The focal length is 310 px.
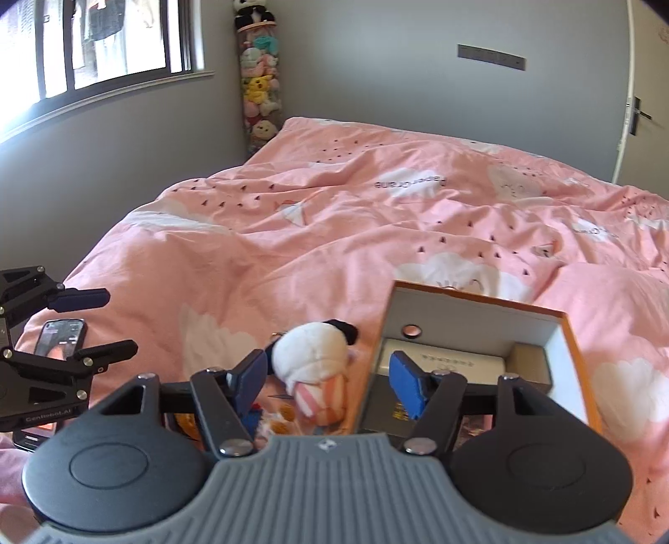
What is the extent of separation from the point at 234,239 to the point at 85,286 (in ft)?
0.887

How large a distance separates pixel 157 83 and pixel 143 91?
0.107m

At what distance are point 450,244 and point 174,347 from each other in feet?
1.476

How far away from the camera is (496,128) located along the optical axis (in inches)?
61.95

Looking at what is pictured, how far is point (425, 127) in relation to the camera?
1746mm

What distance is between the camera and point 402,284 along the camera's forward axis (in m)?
0.334

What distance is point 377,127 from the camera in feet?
3.661

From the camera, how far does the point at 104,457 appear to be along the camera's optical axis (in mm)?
42

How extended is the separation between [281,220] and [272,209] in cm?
5.4

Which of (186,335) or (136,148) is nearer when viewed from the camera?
(186,335)

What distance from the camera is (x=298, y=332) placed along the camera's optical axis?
33.6 centimetres

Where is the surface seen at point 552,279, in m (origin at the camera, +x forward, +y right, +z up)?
(0.447, 0.389, 0.004)

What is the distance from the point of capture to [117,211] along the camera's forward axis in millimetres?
1233

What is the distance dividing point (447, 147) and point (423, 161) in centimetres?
11.9

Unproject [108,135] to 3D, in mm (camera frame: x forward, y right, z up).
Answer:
(1051, -1008, 666)

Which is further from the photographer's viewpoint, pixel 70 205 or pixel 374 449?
pixel 70 205

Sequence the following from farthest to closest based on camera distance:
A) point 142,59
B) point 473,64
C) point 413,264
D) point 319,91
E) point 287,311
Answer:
point 319,91 > point 473,64 > point 142,59 > point 413,264 > point 287,311

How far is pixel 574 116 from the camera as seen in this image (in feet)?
4.203

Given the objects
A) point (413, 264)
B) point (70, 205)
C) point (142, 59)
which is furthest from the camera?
point (142, 59)

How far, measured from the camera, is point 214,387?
85 millimetres

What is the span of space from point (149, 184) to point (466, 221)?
1.483 metres

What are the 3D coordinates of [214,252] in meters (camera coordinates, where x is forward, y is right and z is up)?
(0.452, -0.174, 0.043)

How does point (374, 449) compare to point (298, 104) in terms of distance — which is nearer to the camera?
point (374, 449)
